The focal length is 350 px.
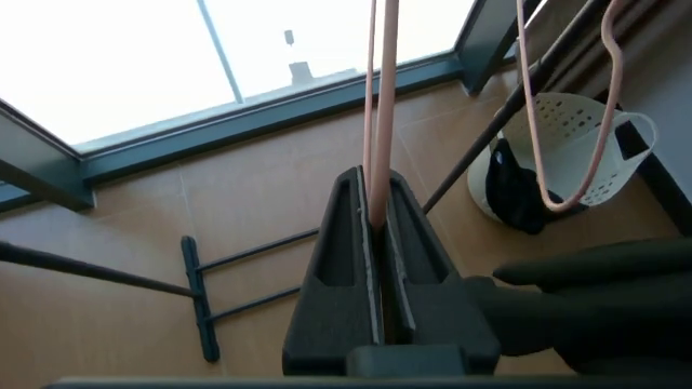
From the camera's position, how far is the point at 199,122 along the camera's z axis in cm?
129.0

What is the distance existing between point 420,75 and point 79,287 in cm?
141.2

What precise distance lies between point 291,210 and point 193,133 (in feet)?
1.507

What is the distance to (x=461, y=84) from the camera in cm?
145.1

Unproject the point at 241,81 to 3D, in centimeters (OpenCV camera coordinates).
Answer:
(-37.4, -41.8, 129.0)

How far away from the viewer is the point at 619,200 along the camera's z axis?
126.9 cm

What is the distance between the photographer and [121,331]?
105.5 centimetres

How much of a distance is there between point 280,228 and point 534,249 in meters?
0.871

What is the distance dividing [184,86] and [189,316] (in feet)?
2.498

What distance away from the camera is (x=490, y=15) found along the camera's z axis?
3.928 feet

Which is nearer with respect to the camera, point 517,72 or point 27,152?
point 27,152

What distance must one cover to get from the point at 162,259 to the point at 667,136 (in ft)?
5.699

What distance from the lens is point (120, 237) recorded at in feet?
3.846

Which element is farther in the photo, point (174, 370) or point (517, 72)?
point (517, 72)

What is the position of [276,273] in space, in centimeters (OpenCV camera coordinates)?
(-21.9, 25.7, 114.6)

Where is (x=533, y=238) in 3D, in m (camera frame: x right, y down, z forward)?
(0.656, 0.149, 1.207)

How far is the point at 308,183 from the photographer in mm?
1272

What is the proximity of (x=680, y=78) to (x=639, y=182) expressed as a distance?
38.6 centimetres

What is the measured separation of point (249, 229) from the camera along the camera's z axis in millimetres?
1200

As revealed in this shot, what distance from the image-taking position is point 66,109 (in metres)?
1.090
